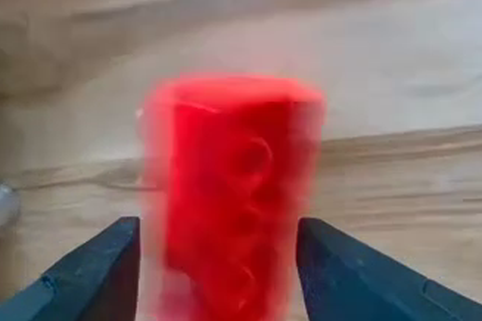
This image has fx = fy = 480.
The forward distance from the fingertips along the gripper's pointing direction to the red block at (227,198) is 1.0 cm.
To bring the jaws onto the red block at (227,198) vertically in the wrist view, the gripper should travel 0.7 cm up.
